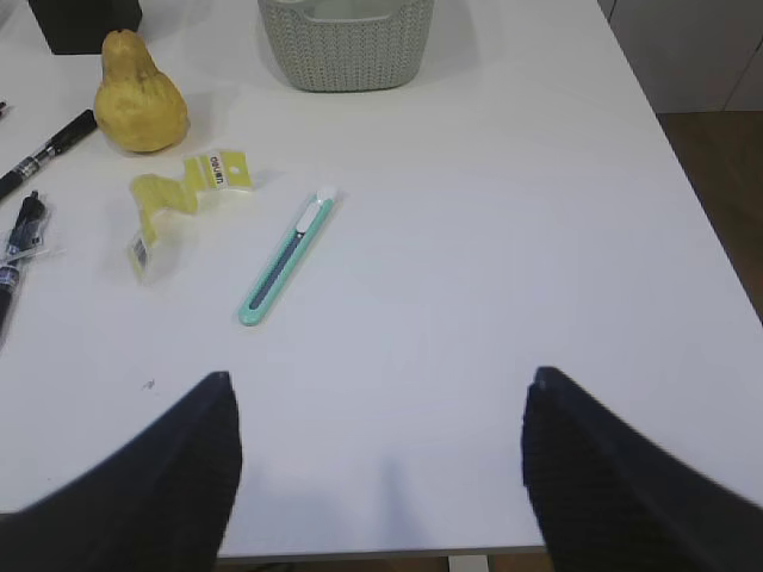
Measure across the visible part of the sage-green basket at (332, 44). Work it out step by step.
True size ≈ 13.0 cm
Opposite edges: (271, 45), (425, 45)
Size in the image = 425 − 271 = 154 px
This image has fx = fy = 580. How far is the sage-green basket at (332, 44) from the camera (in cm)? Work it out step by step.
Depth = focal length × true size ÷ size in the image = 580 × 13.0 ÷ 154 = 49.0 cm
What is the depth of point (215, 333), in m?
0.38
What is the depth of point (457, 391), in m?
0.35
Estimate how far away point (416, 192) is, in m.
0.45
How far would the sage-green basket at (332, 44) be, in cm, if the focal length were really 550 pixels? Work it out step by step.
Depth = focal length × true size ÷ size in the image = 550 × 13.0 ÷ 154 = 46.4 cm
